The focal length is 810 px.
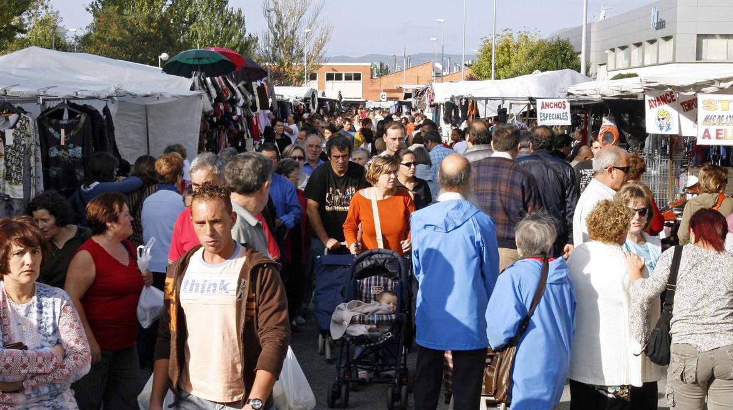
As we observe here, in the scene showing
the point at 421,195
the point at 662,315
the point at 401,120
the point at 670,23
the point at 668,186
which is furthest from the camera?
the point at 670,23

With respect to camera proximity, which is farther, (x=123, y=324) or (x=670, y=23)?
(x=670, y=23)

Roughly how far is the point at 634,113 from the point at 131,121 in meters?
9.01

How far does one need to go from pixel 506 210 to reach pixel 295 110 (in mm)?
23857

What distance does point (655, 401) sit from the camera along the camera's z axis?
499cm

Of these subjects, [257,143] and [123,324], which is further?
[257,143]

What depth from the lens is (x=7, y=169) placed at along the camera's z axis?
316 inches

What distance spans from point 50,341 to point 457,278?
229 cm

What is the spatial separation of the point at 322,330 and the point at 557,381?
3.07 m

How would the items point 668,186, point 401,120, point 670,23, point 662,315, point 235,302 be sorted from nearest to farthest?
1. point 235,302
2. point 662,315
3. point 668,186
4. point 401,120
5. point 670,23

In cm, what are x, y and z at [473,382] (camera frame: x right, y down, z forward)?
(64, 106, 482)

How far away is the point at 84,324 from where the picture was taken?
426cm

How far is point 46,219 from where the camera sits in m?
5.29

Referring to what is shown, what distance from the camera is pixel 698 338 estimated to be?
4652 millimetres

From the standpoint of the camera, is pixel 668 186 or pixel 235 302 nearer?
pixel 235 302

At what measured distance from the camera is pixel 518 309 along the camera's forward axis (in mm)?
4455

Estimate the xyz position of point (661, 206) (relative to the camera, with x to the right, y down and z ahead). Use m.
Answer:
(3.96, 0.02, 10.88)

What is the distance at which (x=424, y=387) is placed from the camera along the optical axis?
4933mm

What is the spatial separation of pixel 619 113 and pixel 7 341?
13720mm

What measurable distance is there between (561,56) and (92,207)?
4264cm

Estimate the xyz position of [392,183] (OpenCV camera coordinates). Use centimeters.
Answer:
(21, -18, 665)

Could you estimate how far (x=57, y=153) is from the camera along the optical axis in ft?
28.8

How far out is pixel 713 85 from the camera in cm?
841
